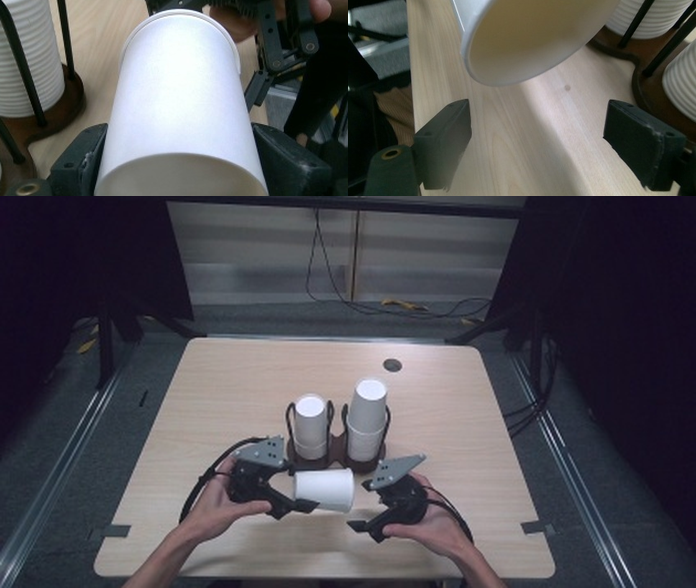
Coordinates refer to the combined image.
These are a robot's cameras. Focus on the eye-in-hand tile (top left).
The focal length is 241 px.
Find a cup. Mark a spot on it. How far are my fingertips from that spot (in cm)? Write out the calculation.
Where the fingertips would meet: at (176, 141), depth ≈ 11.4 cm
Cup: at (181, 153), depth ≈ 6.0 cm
Forward = object depth - fingertip depth = 6.0 - 11.4 = -5.4 cm
Right of the fingertips ≈ -0.3 cm
Down from the fingertips ≈ 0.0 cm
Distance = sqrt(forward^2 + right^2 + down^2) = sqrt((-5.4)^2 + (-0.3)^2 + 0.0^2) = 5.4 cm
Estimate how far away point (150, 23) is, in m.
0.106
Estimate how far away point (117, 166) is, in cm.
6.4
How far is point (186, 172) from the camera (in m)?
0.065
